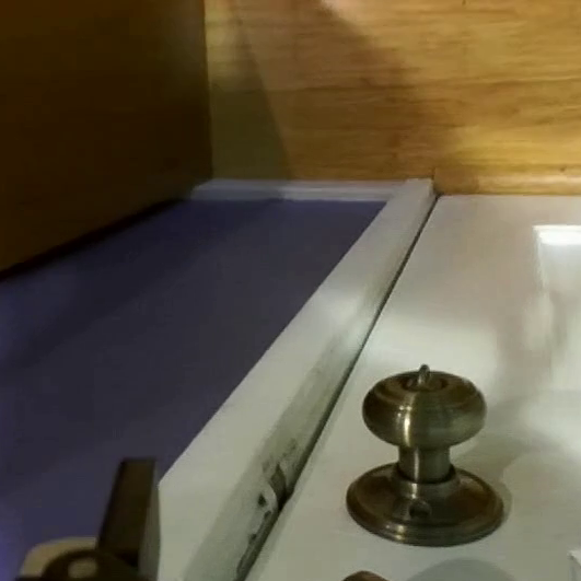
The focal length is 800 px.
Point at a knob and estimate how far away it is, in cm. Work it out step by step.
Position in the image: (422, 501)
Edge pixels: (402, 373), (432, 545)
Apparent span = sqrt((432 - 402)**2 + (545 - 373)**2) = 175 px
Real span ~ 7.3 cm
Depth = focal length * real span / apparent span = 800 * 7.3 / 175 = 33.4 cm
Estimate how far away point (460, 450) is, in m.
0.41
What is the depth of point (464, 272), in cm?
75.6
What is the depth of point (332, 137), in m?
1.23
